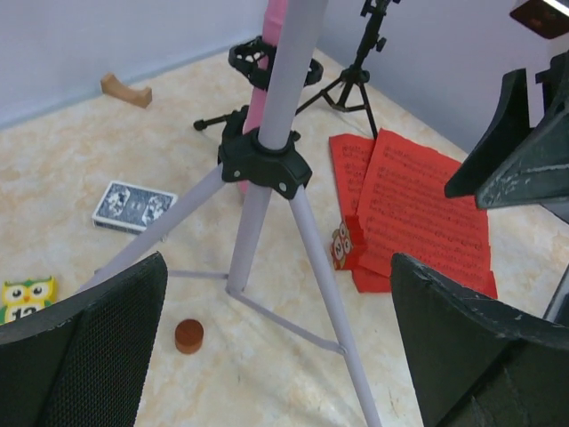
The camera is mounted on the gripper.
Question: Shifting my gaze from the brown disc to the owl toy in this shot, do my eyes move right or left?
Answer: Left

Question: Should a stitched panorama frame go on the right or left edge to reveal more space on the side of the gripper opposite the brown disc?
Answer: Right

Question: With y measured downward from the top of the image, whose center has the lower y number, the blue card deck or the owl toy?
Answer: The blue card deck

Question: From the camera's viewpoint, would 'go left of the blue card deck' be a good hint for finding the owl toy?
Answer: Yes

Question: Suppose the gripper picks items starting from the bottom of the frame and working up. Which of the blue card deck or the brown disc does it pick first?
Answer: The brown disc

Question: If this photo were printed on thin paper and viewed from the back against a light, which side would the blue card deck be on, left or right?
Answer: Right

